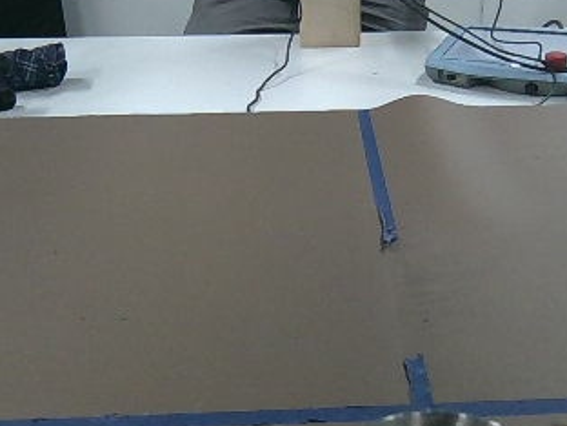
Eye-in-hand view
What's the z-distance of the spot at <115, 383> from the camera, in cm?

39.3 cm

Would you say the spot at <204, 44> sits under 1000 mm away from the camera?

no

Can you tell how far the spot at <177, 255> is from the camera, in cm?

50.2 cm

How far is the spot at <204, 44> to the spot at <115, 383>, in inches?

40.0 in

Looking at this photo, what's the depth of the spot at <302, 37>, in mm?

1306 mm

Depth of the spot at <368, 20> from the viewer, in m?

1.566 m

